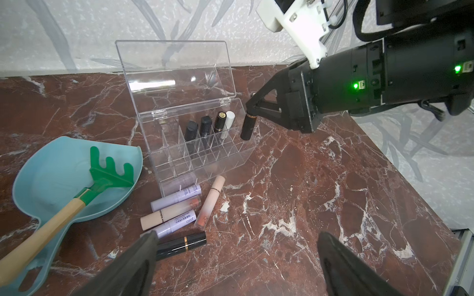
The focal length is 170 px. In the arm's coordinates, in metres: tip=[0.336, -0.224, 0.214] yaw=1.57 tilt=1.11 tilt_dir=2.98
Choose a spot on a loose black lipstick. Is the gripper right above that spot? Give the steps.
Loose black lipstick: at (182, 247)
Where the gripper would land: (197, 261)
Gap right in the image ≈ -0.025 m
Gap up in the image ≈ 0.015 m
Image right, in the arm's axes = (cos(yaw), sin(yaw)) = (cos(1.57), sin(1.57)) = (0.001, 1.000)
Image up, in the arm's axes = (-sin(yaw), cos(yaw)) = (-1.000, 0.001)
Move = gap right × image right + gap up × image up = -0.025 × (0.001, 1.000) + 0.015 × (-1.000, 0.001) = (-0.015, -0.025) m
New position = tip + move = (0.336, -0.224) + (-0.015, -0.025) = (0.321, -0.249) m
Distance to move = √((-0.015)² + (-0.025)²) = 0.029 m
Lined up (within 0.02 m)? 0.029 ≥ 0.02, so no
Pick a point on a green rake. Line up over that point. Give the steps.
Green rake: at (110, 171)
Where the gripper would land: (197, 261)
Gap right in the image ≈ -0.152 m
Gap up in the image ≈ 0.112 m
Image right, in the arm's axes = (cos(yaw), sin(yaw)) = (cos(1.57), sin(1.57)) = (0.001, 1.000)
Image up, in the arm's axes = (-sin(yaw), cos(yaw)) = (-1.000, 0.001)
Move = gap right × image right + gap up × image up = -0.152 × (0.001, 1.000) + 0.112 × (-1.000, 0.001) = (-0.112, -0.152) m
New position = tip + move = (0.336, -0.224) + (-0.112, -0.152) = (0.224, -0.376) m
Distance to move = √((-0.112)² + (-0.152)²) = 0.189 m
Lined up before moving (within 0.02 m)? 0.189 ≥ 0.02, so no
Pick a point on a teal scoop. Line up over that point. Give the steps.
Teal scoop: at (64, 174)
Where the gripper would land: (197, 261)
Gap right in the image ≈ -0.219 m
Gap up in the image ≈ 0.106 m
Image right, in the arm's axes = (cos(yaw), sin(yaw)) = (cos(1.57), sin(1.57)) = (0.001, 1.000)
Image up, in the arm's axes = (-sin(yaw), cos(yaw)) = (-1.000, 0.001)
Move = gap right × image right + gap up × image up = -0.219 × (0.001, 1.000) + 0.106 × (-1.000, 0.001) = (-0.106, -0.219) m
New position = tip + move = (0.336, -0.224) + (-0.106, -0.219) = (0.230, -0.443) m
Distance to move = √((-0.106)² + (-0.219)²) = 0.243 m
Lined up before moving (within 0.02 m)? 0.243 ≥ 0.02, so no
